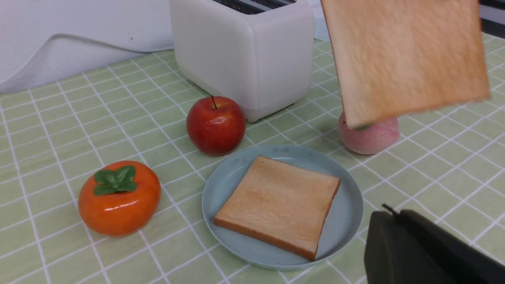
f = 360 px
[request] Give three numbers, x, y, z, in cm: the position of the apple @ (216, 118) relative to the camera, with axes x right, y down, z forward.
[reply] (-4.9, -3.5, 44.8)
